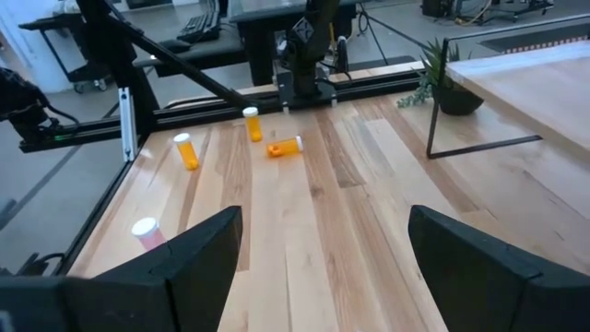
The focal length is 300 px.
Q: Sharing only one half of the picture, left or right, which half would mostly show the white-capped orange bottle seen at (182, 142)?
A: Left
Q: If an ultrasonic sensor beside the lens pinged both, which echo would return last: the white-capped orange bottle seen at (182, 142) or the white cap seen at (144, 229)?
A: The white-capped orange bottle
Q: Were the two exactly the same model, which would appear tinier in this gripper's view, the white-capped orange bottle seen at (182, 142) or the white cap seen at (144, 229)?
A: The white-capped orange bottle
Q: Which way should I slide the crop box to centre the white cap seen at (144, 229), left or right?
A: Left
